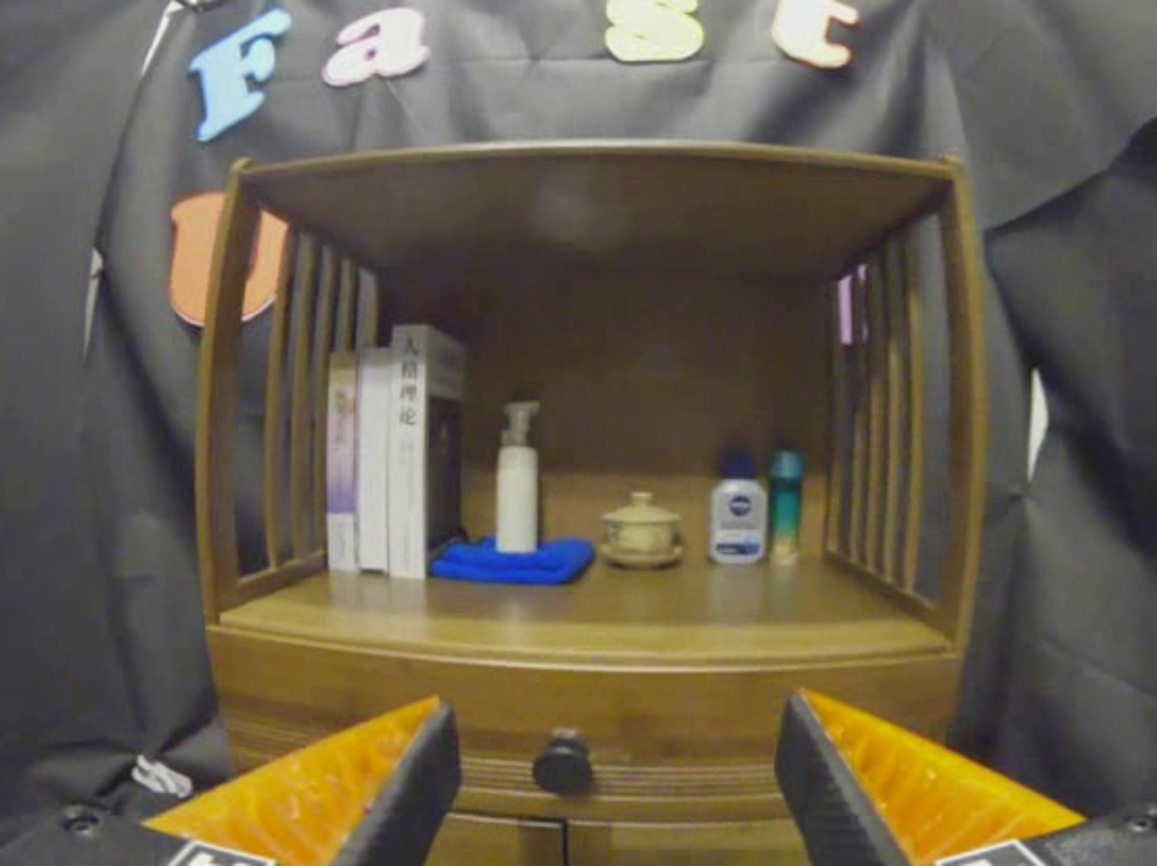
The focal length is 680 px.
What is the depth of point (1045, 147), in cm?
79.4
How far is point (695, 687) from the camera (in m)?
0.413
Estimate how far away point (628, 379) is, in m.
0.763
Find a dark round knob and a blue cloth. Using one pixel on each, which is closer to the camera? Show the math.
Dark round knob: at (565, 772), depth ≈ 39.1 cm
Blue cloth: at (555, 559), depth ≈ 63.8 cm
Depths: 39.1 < 63.8
Closer to the camera: dark round knob
